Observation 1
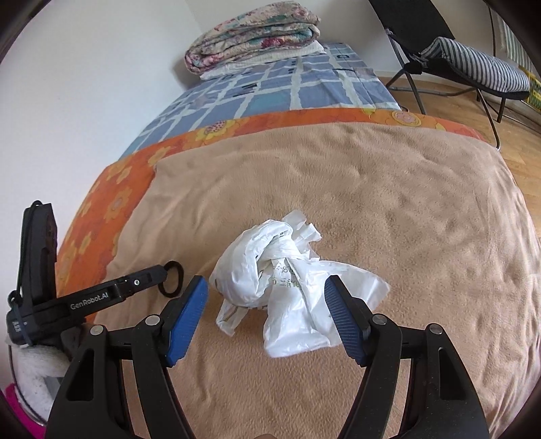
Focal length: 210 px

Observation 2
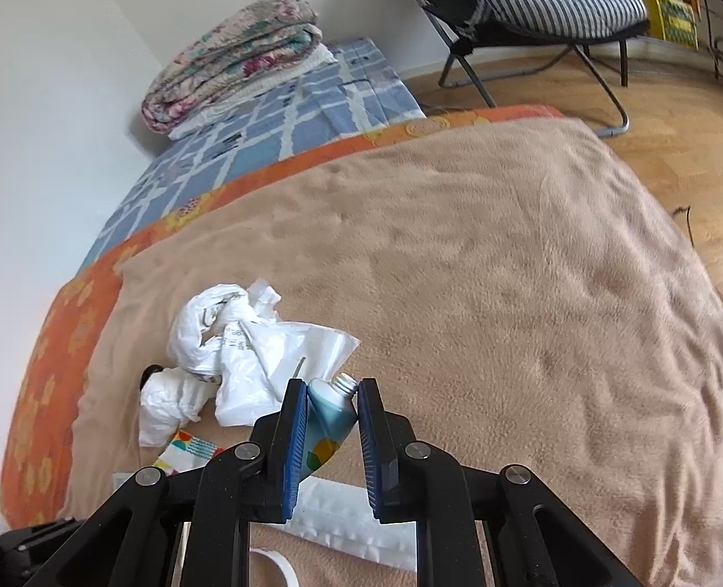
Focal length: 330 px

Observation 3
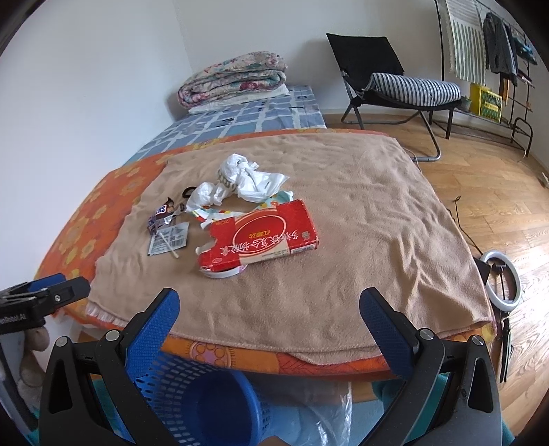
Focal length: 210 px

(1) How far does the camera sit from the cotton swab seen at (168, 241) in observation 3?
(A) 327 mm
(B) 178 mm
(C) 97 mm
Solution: A
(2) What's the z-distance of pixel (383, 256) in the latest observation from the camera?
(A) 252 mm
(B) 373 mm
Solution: A
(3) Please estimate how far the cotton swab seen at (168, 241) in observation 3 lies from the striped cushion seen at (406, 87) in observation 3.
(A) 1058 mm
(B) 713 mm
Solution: A
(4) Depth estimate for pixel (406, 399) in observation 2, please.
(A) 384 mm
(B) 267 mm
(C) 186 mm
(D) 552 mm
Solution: C
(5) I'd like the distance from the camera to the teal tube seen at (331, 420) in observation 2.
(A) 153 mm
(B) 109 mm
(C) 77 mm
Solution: B
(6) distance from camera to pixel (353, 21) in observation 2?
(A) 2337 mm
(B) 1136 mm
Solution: B
